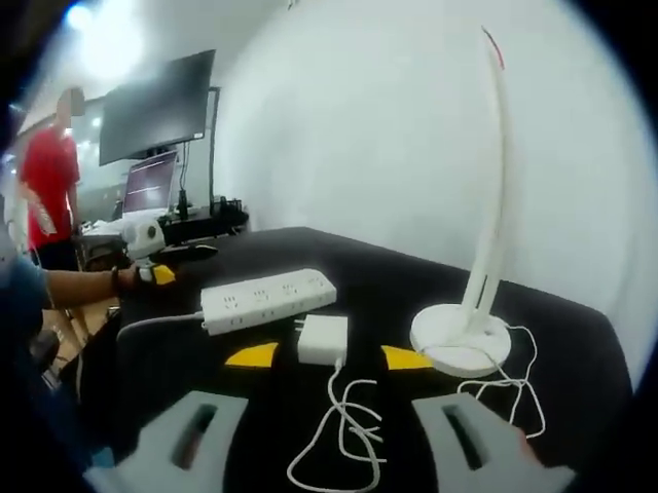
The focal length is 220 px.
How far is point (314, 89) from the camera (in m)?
0.792
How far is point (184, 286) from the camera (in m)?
0.357
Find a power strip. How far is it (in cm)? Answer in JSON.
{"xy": [268, 299], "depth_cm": 29.0}
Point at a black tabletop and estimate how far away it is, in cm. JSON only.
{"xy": [391, 293], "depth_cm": 37.3}
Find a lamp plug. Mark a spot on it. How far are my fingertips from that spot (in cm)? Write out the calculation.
Where the fingertips would meet: pixel (347, 338), depth ≈ 12.8 cm
Lamp plug: pixel (323, 339), depth ≈ 21.5 cm
Forward = object depth - fingertip depth = 21.5 - 12.8 = 8.7 cm
Right of the fingertips ≈ -1.8 cm
Down from the fingertips ≈ 3.9 cm
Straight-line distance = √(forward² + right² + down²) = √(8.7² + (-1.8)² + 3.9²) = 9.7 cm
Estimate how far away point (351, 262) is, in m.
0.528
